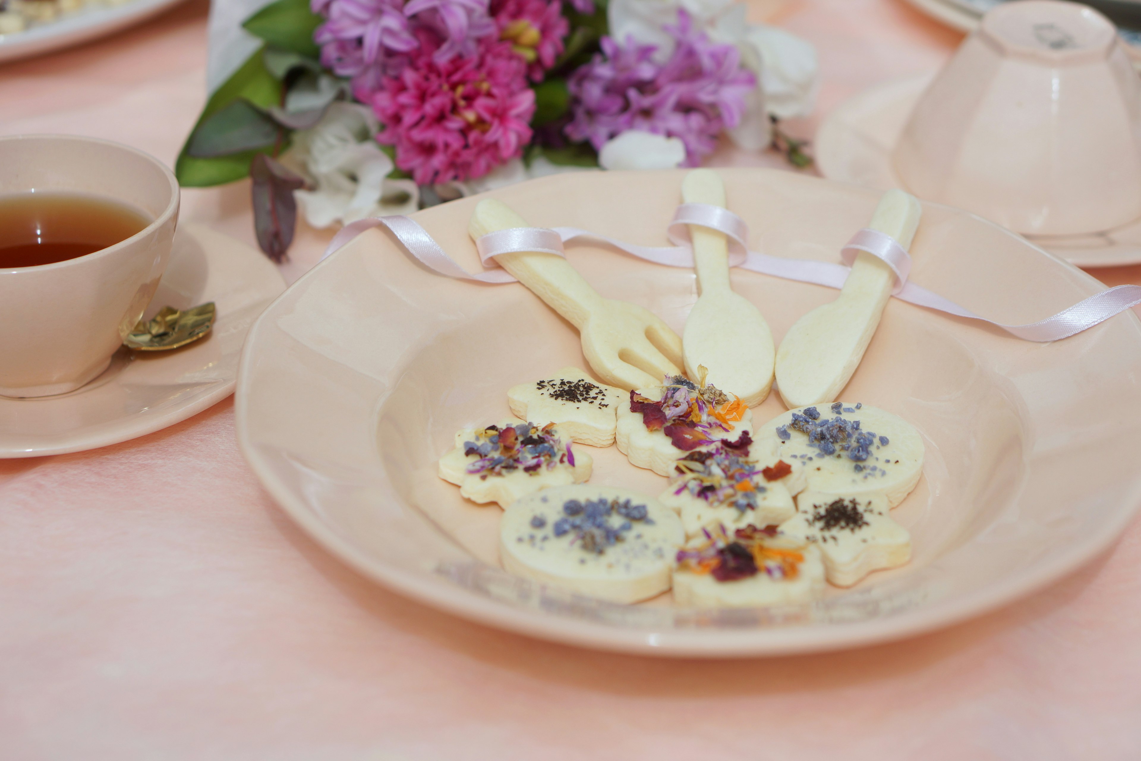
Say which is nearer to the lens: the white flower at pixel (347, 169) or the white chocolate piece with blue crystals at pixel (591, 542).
The white chocolate piece with blue crystals is closer.
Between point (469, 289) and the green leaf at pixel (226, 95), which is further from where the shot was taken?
I think the green leaf at pixel (226, 95).
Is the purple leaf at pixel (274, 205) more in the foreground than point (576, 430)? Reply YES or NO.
NO
